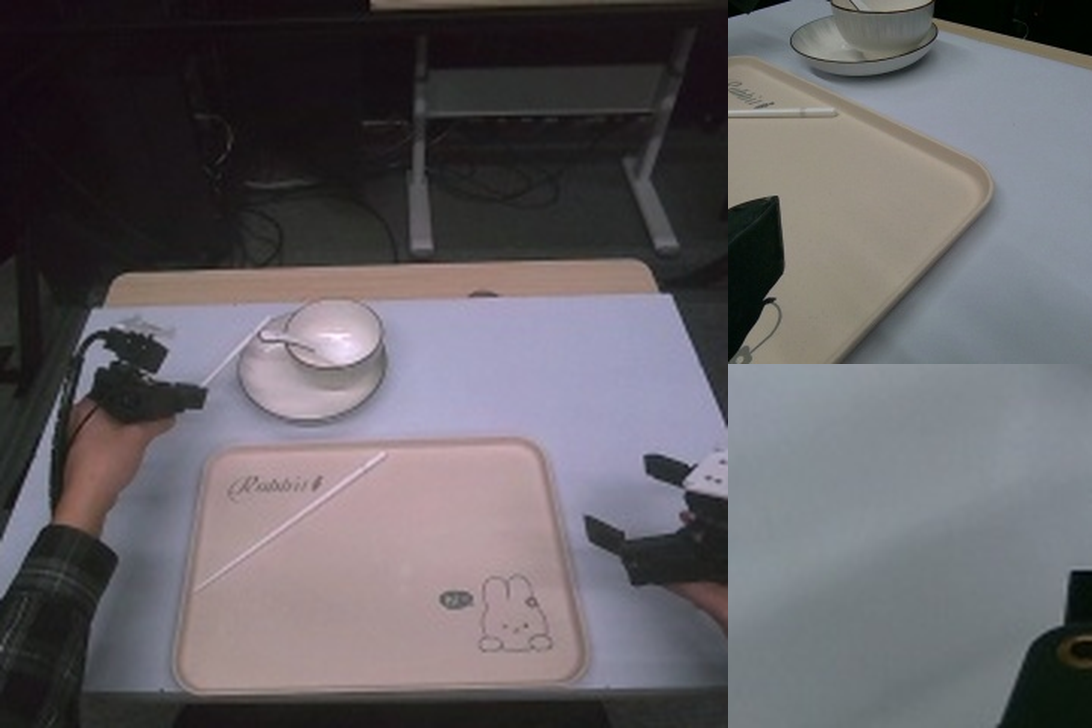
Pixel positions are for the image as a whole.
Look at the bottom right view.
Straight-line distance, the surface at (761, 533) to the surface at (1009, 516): 2 inches.
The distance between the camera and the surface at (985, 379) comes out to 7 inches.
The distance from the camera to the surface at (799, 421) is 7 inches.
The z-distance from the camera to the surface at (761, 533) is 7 inches.
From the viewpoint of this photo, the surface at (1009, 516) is 7 inches away.
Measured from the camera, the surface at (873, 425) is 7 inches away.
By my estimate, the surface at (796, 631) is 7 inches from the camera.
